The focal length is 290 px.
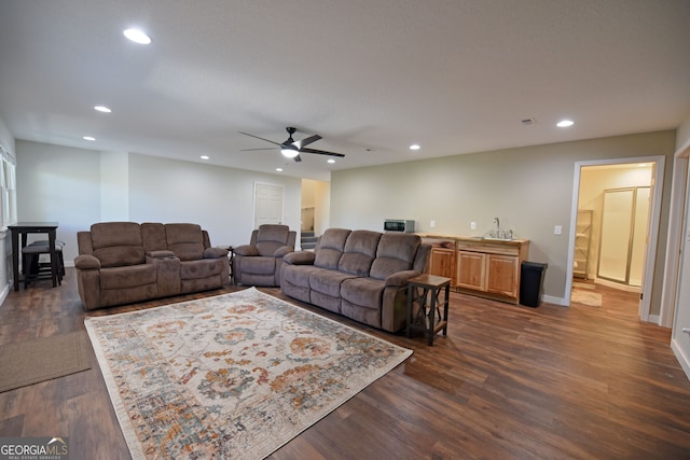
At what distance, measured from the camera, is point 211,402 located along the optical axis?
6.46ft

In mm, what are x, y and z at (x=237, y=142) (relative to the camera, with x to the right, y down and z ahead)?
(-1852, -1508, 5090)

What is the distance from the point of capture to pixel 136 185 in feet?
21.1

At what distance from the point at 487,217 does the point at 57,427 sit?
5634 mm

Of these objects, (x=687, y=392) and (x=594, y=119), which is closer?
(x=687, y=392)

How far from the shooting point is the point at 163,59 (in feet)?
7.73

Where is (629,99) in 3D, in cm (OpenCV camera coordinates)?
(270, -124, 280)

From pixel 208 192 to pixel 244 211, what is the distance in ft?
3.64

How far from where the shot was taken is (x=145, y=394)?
2.03m

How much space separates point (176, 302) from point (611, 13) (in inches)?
199

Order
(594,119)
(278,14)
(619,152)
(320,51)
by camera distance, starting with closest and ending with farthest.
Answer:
(278,14), (320,51), (594,119), (619,152)

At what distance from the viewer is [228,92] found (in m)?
2.94

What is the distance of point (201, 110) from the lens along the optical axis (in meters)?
3.49

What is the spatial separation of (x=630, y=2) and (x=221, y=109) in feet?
11.5

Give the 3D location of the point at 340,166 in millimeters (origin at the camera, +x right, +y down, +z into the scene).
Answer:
(-118, -1548, 7176)

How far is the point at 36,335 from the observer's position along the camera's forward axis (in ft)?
9.43

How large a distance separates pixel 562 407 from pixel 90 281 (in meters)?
4.91

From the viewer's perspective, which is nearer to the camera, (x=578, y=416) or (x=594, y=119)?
(x=578, y=416)

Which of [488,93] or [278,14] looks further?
[488,93]

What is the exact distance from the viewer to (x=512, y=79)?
8.07ft

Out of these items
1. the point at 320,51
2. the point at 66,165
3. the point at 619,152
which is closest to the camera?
the point at 320,51

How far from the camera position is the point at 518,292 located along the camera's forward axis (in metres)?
4.46

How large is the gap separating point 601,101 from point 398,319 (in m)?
2.94
